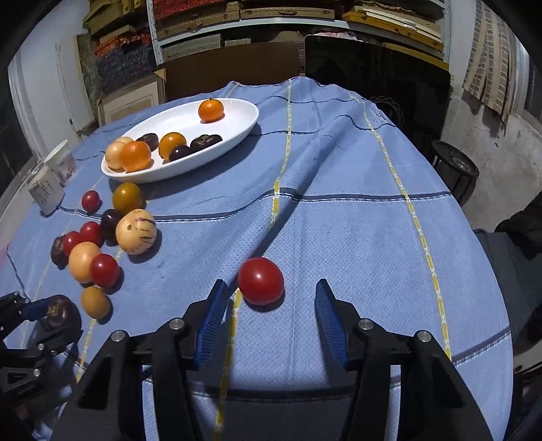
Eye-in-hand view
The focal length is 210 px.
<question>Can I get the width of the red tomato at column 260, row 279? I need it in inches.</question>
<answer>Approximately 1.1 in.</answer>
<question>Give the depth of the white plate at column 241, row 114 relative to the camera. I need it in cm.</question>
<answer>Approximately 30.4 cm.</answer>
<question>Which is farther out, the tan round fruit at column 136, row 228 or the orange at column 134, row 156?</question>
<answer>The orange.</answer>
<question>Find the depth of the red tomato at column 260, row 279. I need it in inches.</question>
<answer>Approximately 4.7 in.</answer>
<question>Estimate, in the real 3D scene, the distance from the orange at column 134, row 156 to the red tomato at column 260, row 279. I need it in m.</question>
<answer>Approximately 0.228 m.</answer>
